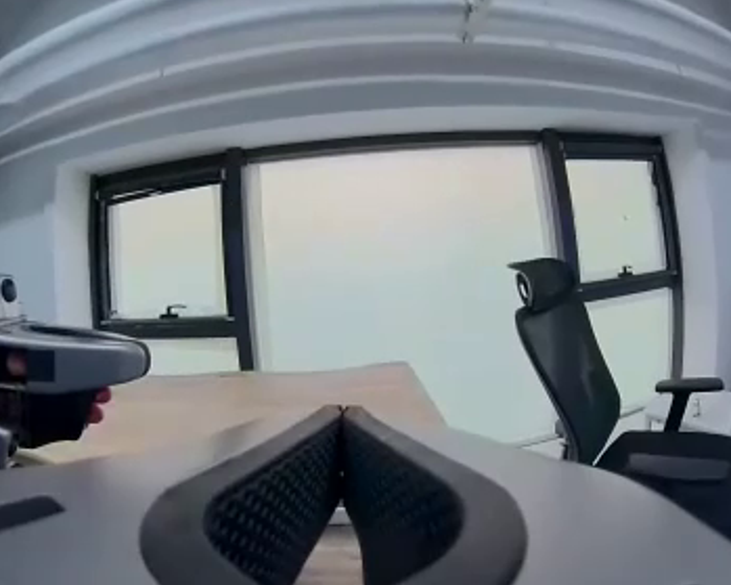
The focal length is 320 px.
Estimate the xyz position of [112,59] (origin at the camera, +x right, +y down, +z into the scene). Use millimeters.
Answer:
(-911, -820, 763)

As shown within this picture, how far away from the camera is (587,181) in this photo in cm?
151.2

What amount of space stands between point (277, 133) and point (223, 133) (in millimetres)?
234

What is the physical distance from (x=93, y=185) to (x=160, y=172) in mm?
433

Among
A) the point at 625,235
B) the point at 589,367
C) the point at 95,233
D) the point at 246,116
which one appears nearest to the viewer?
the point at 589,367

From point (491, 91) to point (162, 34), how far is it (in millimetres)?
1287

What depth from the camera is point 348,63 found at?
1080mm

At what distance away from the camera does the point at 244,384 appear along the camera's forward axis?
3.474ft

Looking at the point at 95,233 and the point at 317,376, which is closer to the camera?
the point at 317,376

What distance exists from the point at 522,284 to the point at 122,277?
1.847m

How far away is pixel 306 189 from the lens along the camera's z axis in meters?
1.422

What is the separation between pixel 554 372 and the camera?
803 mm

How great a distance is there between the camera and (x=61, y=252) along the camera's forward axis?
1.147 m

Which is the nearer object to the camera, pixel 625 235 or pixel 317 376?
pixel 317 376

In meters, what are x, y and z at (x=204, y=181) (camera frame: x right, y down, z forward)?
(-0.788, -0.534, 1.377)

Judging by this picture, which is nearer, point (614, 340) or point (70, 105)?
point (70, 105)

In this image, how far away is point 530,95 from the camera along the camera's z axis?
116.3cm

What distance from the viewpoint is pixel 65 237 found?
3.825 feet

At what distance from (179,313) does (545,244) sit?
1.926 metres

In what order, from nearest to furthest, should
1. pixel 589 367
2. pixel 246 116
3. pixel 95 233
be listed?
pixel 589 367, pixel 246 116, pixel 95 233

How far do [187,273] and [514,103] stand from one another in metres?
1.724

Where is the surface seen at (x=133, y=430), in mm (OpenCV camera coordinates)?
(-591, 371, 678)

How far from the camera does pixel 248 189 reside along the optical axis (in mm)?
1399
